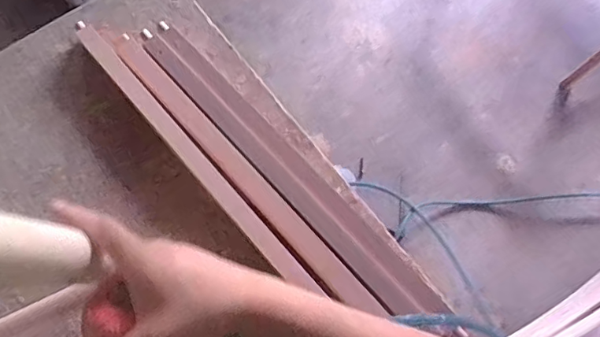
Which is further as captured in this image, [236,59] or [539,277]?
[539,277]

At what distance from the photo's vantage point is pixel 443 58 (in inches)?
65.42

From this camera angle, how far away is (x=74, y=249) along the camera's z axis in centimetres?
34.3

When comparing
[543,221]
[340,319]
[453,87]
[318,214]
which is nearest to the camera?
[340,319]

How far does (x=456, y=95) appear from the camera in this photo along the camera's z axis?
162.9 cm

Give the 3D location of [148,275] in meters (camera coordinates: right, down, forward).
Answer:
(-0.111, 0.078, 0.370)

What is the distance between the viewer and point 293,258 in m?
0.713

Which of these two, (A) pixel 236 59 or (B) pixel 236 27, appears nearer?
(A) pixel 236 59

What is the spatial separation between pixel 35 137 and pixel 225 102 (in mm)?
302

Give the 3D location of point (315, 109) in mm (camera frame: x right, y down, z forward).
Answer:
(49, -188, 1619)

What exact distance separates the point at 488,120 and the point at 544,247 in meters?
0.427

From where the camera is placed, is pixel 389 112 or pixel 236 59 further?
pixel 389 112

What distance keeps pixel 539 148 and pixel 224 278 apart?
1.530 meters

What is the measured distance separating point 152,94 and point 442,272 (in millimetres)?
959

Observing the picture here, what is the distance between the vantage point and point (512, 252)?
58.98 inches

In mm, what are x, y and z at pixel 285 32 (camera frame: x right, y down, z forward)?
(-51, -478, 1776)

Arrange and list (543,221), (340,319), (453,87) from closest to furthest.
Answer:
(340,319)
(543,221)
(453,87)

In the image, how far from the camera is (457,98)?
162.6cm

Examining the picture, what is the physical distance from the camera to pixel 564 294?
148.9cm

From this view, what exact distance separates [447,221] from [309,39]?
2.323ft

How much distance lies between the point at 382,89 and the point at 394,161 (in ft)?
0.778

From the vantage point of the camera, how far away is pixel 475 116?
162.8 centimetres

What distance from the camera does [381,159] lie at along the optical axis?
61.72 inches
